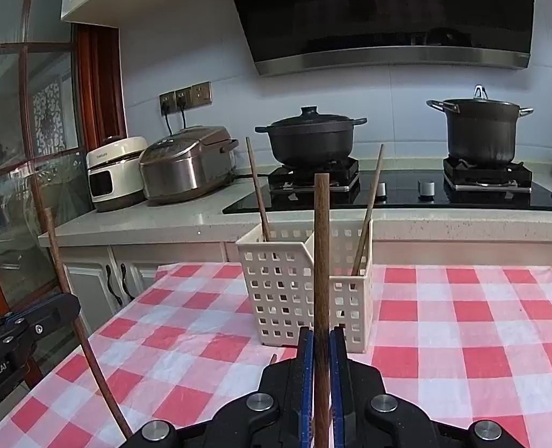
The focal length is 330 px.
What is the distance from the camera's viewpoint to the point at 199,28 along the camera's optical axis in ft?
3.802

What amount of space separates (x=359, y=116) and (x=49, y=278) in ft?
4.581

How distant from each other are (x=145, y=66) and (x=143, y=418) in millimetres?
1421

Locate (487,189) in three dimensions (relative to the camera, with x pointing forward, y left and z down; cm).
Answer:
(66.5, -49.2, -9.2)

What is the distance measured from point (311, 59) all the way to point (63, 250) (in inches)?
40.29

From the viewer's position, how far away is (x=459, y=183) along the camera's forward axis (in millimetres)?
694

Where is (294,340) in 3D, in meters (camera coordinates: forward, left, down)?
(0.396, -0.022, 0.145)

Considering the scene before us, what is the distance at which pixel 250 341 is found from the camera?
43.2cm

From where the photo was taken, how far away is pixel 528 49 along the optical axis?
2.279 ft

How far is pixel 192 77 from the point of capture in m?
1.236

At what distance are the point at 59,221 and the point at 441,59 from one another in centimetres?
171.8

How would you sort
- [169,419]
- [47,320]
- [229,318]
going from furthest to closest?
[229,318]
[169,419]
[47,320]

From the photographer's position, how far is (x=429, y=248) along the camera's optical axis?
55.4 cm

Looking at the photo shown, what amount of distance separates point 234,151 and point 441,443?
49.86 inches

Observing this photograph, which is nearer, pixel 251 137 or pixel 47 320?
pixel 47 320

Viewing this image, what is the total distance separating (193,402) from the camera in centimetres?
32.9

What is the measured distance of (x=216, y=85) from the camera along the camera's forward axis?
3.980 feet

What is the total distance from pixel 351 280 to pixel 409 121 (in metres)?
0.879

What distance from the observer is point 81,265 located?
3.090 feet

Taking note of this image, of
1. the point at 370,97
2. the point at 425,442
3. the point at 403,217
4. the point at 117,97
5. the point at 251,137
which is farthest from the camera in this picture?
the point at 117,97

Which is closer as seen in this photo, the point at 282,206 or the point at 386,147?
the point at 282,206

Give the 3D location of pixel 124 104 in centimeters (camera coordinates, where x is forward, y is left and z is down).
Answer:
(138.8, 72.3, -57.2)

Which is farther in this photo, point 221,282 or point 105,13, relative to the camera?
point 105,13
